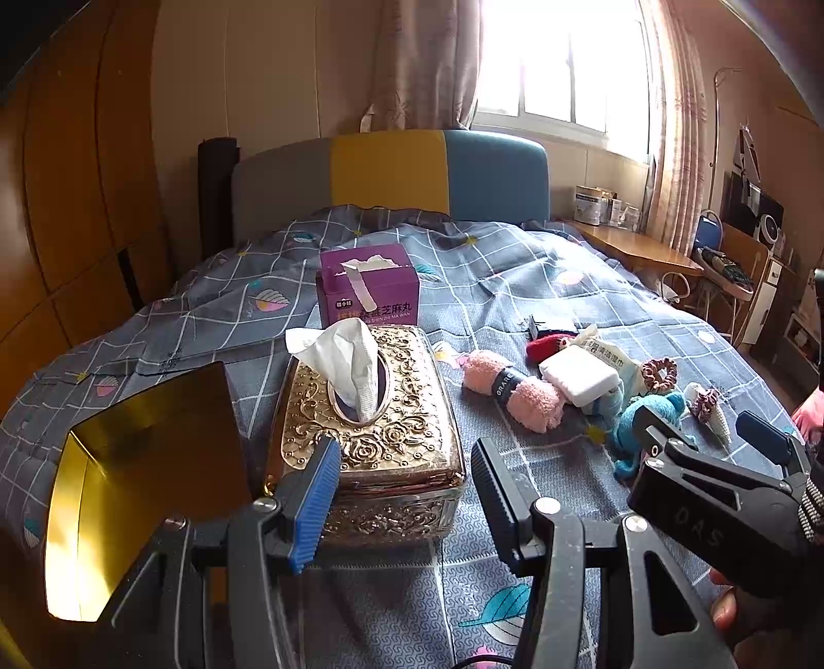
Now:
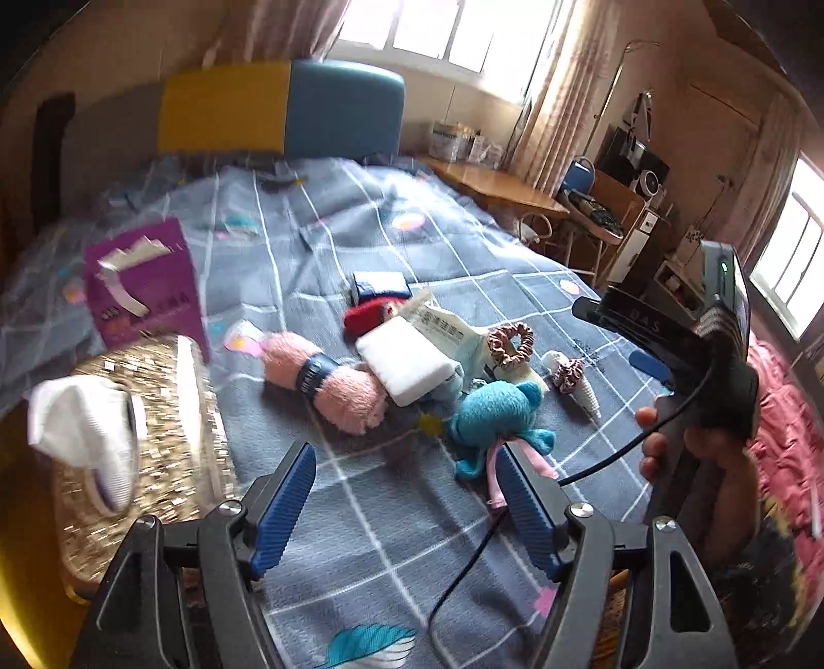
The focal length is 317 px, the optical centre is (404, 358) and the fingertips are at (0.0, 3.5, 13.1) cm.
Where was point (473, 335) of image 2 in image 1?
[630, 363]
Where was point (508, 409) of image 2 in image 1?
[659, 413]
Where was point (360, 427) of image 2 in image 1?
[543, 425]
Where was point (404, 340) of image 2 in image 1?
[580, 356]
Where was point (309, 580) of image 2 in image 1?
[481, 540]
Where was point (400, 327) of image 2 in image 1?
[576, 349]
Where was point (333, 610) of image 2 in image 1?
[501, 568]
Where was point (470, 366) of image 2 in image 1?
[627, 391]
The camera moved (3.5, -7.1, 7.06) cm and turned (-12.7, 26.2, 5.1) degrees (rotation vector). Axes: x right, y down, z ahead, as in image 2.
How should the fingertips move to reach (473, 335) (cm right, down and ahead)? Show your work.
Same point in image 1: (630, 363)
Lens distortion: significant, but it mostly cancels in the depth
Corrected for the turn = (630, 363) rotated by (12.7, -26.2, -5.1) degrees = (455, 285)
Disparity in y = 285 - 335 = -50 px
Pixels from centre = 285 - 358 = -73 px
Depth = (focal length * move down - pixels from centre * move ahead) / disparity = (317 * (-7.1) - (-73) * 7.06) / (-50) = (-2250.7 - (-515.38)) / (-50) = -1735.32 / (-50) = 34.7 cm
Right of the camera = (x - centre x) * depth / focal length = (473 - 404) * 34.7 / 317 = 7.6 cm
Down from the camera = (y - centre y) * depth / focal length = (335 - 358) * 34.7 / 317 = -2.5 cm
Offset = (right, down, depth) - fingertips = (7.6, -2.5, 34.7) - (0.0, 3.5, 13.1) = (7.6, -6.0, 21.6) cm
Would the fingertips close on that exact spot? no
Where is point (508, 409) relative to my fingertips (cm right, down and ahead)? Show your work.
Same point in image 1: (659, 413)
Lens distortion: too large to triangulate
Depth by eye: about 25.9 cm
Right of the camera: about 8.9 cm
Down from the camera: about 4.3 cm
Offset = (right, down, depth) - fingertips = (8.9, 4.3, 25.9) - (0.0, 3.5, 13.1) = (8.9, 0.8, 12.8) cm
Would the fingertips close on that exact spot? no
